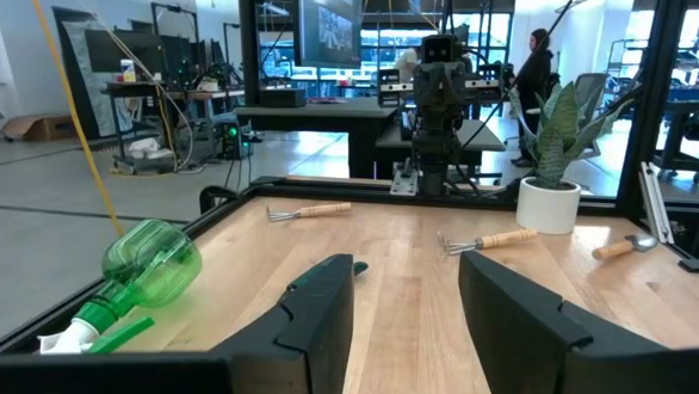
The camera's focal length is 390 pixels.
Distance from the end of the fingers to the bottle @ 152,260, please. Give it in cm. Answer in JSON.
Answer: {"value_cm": 37}
